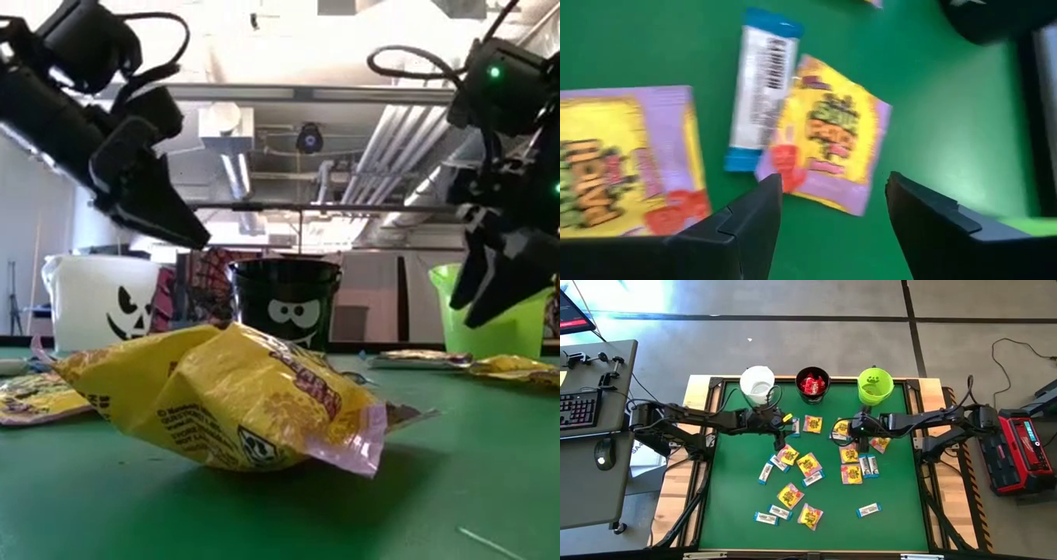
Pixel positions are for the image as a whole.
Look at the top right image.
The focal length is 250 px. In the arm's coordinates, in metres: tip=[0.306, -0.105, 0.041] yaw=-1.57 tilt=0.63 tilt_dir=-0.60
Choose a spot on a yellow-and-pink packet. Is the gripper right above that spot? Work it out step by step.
Yellow-and-pink packet: pixel (828, 145)
Where the gripper would land: (806, 182)
Error right in the image ~ 0.014 m
Error up in the image ~ 0.021 m
Image right, in the arm's axes = (cos(yaw), sin(yaw)) = (cos(-1.57), sin(-1.57)) = (0.001, -1.000)
Image up, in the arm's axes = (-sin(yaw), cos(yaw)) = (1.000, 0.001)
Move = error right * image right + error up * image up = 0.014 * (0.001, -1.000) + 0.021 * (1.000, 0.001) = (0.021, -0.014) m
Target = tip + move = (0.306, -0.105) + (0.021, -0.014) = (0.327, -0.119) m
Length of the move = sqrt(0.021**2 + (-0.014)**2) = 0.025 m
Lined up (within 0.02 m)? 0.025 >= 0.02, so no
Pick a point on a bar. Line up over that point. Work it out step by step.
Bar: pixel (762, 88)
Where the gripper would land: (806, 182)
Error right in the image ~ -0.026 m
Error up in the image ~ 0.051 m
Image right, in the arm's axes = (cos(yaw), sin(yaw)) = (cos(-1.57), sin(-1.57)) = (0.001, -1.000)
Image up, in the arm's axes = (-sin(yaw), cos(yaw)) = (1.000, 0.001)
Move = error right * image right + error up * image up = -0.026 * (0.001, -1.000) + 0.051 * (1.000, 0.001) = (0.051, 0.026) m
Target = tip + move = (0.306, -0.105) + (0.051, 0.026) = (0.357, -0.079) m
Length of the move = sqrt(0.051**2 + 0.026**2) = 0.057 m
Lined up to begin with (within 0.02 m)? 0.057 >= 0.02, so no
